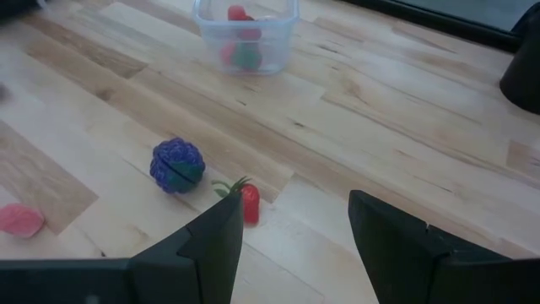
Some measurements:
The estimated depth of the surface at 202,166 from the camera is two hundred fifty-seven millimetres.
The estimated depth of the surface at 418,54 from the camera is four hundred twelve millimetres.
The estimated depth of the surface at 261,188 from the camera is two hundred seventy-eight millimetres.
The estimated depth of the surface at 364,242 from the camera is ninety-two millimetres.
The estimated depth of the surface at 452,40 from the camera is four hundred thirty-three millimetres.
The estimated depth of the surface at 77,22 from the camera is four hundred forty-eight millimetres.
